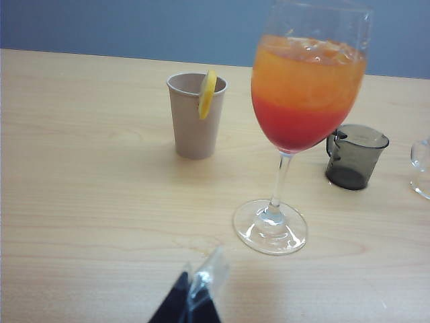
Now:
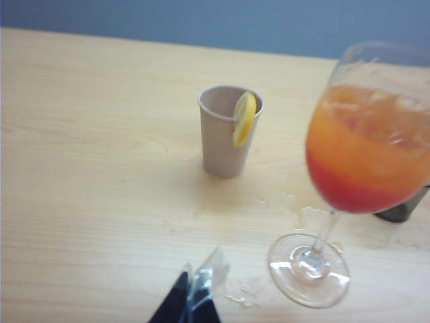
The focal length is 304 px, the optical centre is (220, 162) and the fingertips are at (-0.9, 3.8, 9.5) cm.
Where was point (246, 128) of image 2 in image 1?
[208, 96]
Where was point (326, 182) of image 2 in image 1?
[270, 117]
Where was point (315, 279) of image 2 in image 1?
[276, 232]
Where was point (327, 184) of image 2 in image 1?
[271, 119]
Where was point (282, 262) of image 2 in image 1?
[246, 221]
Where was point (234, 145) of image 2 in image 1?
[199, 118]
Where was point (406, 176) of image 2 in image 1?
[338, 95]
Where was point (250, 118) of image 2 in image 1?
[210, 88]
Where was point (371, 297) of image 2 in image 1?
[329, 245]
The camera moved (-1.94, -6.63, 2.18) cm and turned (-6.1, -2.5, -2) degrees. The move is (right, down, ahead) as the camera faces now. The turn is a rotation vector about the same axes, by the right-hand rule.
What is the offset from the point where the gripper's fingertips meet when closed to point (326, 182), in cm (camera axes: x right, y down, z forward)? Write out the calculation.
In image 1: (270, 117)
Lens distortion: small
Without the rotation = (270, 117) rotated by (6.1, 2.5, 2) degrees = (287, 85)
Parallax in y = 85 - 182 = -97 px
Pixels from centre = 85 - 162 = -77 px
Depth = (focal length * move down - pixels from centre * move ahead) / parallax = (304 * (-6.63) - (-77) * 2.18) / (-97) = (-2015.52 - (-167.86)) / (-97) = -1847.66 / (-97) = 19.0 cm
Right of the camera = (x - centre x) * depth / focal length = (326 - 220) * 19.0 / 304 = 6.6 cm
Down from the camera = (y - centre y) * depth / focal length = (182 - 162) * 19.0 / 304 = 1.2 cm
Offset = (right, down, depth) - fingertips = (6.6, 1.2, 19.0) - (-0.9, 3.8, 9.5) = (7.5, -2.6, 9.5) cm
Between the fingers? no
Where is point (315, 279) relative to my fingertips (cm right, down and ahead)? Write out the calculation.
In image 1: (276, 232)
Lens distortion: small
Without the rotation = (276, 232) rotated by (6.1, 2.5, 2) degrees = (287, 201)
Parallax in y = 201 - 279 = -78 px
Pixels from centre = 201 - 162 = 39 px
Depth = (focal length * move down - pixels from centre * move ahead) / parallax = (304 * (-6.63) - 39 * 2.18) / (-78) = (-2015.52 - 85.02) / (-78) = -2100.54 / (-78) = 26.9 cm
Right of the camera = (x - centre x) * depth / focal length = (315 - 220) * 26.9 / 304 = 8.4 cm
Down from the camera = (y - centre y) * depth / focal length = (279 - 162) * 26.9 / 304 = 10.4 cm
Offset = (right, down, depth) - fingertips = (8.4, 10.4, 26.9) - (-0.9, 3.8, 9.5) = (9.3, 6.6, 17.4) cm
Between the fingers? no
